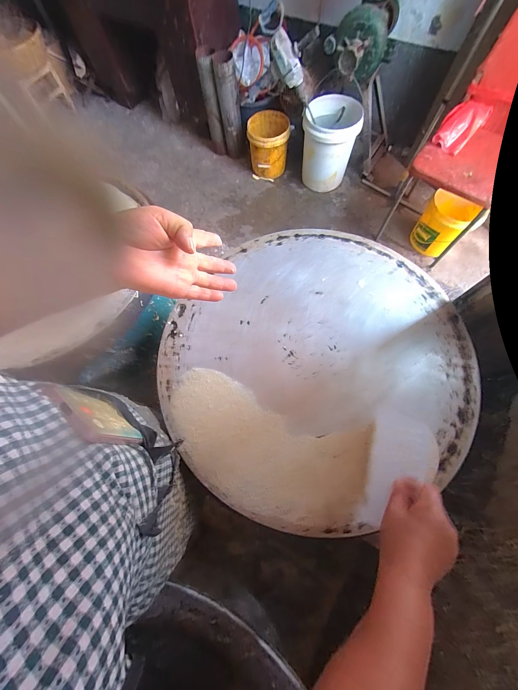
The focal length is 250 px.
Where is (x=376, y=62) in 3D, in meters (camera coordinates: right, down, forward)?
(0.543, -1.312, 1.154)

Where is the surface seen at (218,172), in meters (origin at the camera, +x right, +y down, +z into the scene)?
(-0.261, -1.122, 1.620)

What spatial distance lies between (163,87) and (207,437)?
98.76 inches

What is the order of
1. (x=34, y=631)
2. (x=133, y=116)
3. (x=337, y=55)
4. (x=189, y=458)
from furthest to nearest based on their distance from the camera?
(x=133, y=116), (x=337, y=55), (x=189, y=458), (x=34, y=631)

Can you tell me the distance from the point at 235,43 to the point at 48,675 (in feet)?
7.688

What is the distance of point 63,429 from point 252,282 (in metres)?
0.447

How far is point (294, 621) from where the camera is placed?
0.829 meters

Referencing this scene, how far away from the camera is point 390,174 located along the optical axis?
158.8 centimetres

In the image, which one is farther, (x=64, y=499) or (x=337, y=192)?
(x=337, y=192)

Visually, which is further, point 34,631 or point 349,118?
point 349,118

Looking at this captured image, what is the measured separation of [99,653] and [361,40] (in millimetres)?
1853

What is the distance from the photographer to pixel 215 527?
1.068m

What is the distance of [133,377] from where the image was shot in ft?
2.721

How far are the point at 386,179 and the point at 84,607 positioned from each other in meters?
2.108

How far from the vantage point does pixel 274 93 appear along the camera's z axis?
4.997 feet

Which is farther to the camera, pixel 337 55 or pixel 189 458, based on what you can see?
pixel 337 55

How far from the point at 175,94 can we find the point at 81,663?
2.639 metres

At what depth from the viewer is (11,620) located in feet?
0.381

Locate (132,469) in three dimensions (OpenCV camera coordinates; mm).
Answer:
(-138, 135, 271)

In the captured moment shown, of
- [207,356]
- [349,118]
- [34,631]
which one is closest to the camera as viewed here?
[34,631]

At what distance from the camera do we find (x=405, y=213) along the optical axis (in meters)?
1.544

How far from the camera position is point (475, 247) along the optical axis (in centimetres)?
148.3

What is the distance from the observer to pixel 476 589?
0.517m
